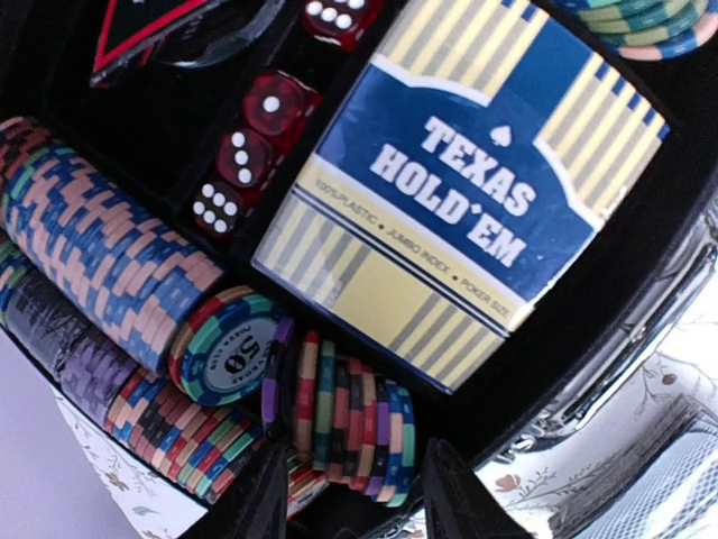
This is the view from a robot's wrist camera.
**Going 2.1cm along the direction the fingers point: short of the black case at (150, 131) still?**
Yep

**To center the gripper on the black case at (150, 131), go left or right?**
The answer is left.

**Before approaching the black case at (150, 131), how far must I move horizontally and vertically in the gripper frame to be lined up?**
The gripper should go 6.1cm left and 8.0cm up.

